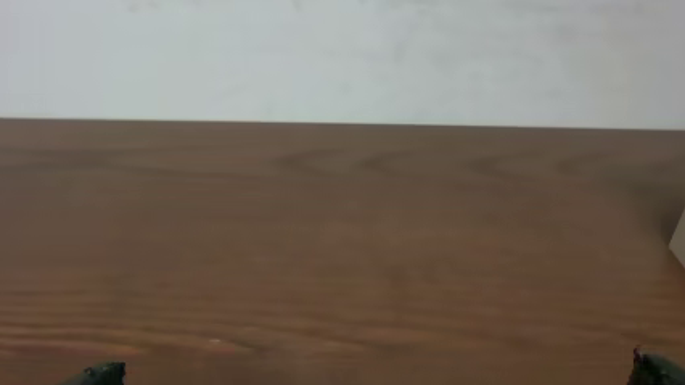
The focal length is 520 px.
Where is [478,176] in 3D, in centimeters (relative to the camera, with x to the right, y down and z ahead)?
(13.7, -1.6, 51.9)

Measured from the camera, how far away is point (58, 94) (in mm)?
598

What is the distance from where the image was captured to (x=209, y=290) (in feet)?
1.208

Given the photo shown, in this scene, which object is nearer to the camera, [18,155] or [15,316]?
[15,316]

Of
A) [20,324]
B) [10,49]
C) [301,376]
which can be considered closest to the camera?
[301,376]

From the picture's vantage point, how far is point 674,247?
0.409m

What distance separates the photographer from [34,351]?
318 millimetres

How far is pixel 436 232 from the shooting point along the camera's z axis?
1.423ft

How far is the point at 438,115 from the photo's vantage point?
0.613 metres

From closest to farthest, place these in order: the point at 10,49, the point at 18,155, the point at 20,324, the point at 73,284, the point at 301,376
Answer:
the point at 301,376 < the point at 20,324 < the point at 73,284 < the point at 18,155 < the point at 10,49

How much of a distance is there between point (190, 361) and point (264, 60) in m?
0.361

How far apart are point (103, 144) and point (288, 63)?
0.699 ft

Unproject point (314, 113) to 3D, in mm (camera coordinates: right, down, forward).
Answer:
(-32, -91, 612)

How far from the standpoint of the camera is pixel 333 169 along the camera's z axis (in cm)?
52.2

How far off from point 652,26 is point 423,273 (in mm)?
410

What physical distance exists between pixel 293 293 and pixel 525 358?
15.9cm

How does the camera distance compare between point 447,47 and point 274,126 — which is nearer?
point 447,47

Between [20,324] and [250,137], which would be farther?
[250,137]

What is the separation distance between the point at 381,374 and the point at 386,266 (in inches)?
4.03

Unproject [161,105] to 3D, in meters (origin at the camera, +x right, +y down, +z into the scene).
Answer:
(-0.205, -0.099, 0.605)

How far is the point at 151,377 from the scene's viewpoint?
303mm

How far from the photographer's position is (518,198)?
48.4 centimetres

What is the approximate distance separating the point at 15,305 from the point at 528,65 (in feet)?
1.742
